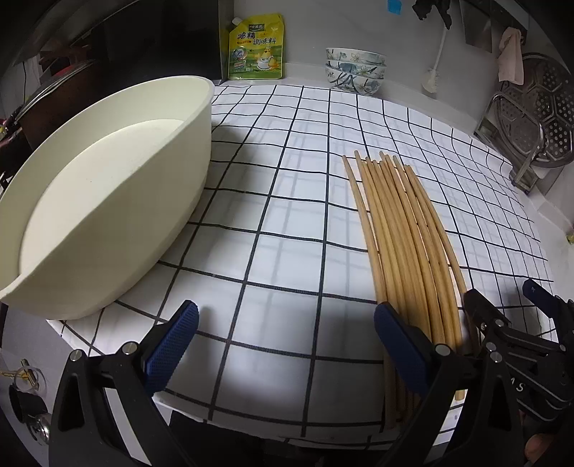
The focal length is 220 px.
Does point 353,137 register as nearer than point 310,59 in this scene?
Yes

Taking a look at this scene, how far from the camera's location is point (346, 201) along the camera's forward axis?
181 mm

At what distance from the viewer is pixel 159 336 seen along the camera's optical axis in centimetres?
7.2

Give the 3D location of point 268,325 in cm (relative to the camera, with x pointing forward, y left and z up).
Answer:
(12.0, 1.1, -4.8)

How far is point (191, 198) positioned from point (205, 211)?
0.029 metres

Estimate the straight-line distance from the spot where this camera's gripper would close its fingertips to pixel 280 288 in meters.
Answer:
0.008

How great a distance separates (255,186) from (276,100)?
20.7cm

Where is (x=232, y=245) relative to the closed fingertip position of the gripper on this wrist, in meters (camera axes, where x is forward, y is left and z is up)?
(0.020, 0.038, 0.032)

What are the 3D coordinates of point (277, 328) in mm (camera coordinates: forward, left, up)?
(119, 5, -50)

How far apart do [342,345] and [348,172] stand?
0.519 feet

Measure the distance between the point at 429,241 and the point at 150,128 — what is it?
327mm

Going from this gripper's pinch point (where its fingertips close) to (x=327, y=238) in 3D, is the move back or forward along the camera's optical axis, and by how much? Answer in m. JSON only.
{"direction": "forward", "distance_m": 0.027}

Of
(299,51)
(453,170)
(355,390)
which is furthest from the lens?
(299,51)

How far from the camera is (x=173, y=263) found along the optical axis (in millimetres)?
138

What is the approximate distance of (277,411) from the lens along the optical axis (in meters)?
0.088

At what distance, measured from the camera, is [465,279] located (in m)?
0.143

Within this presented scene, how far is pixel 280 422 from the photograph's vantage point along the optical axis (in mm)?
84

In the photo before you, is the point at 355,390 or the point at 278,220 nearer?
the point at 355,390

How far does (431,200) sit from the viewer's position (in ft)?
0.640

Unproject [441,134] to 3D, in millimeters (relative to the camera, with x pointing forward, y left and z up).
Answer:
(289, -278, 192)

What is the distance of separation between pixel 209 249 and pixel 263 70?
45.6 centimetres

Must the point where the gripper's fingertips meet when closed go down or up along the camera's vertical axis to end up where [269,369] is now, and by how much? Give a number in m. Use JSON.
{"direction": "down", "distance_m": 0.034}

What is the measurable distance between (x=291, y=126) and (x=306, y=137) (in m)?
0.031

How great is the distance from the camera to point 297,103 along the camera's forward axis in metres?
0.296

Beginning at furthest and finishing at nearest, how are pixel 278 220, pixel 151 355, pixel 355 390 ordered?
pixel 278 220 → pixel 355 390 → pixel 151 355

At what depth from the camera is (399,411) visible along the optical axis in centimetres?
8.8
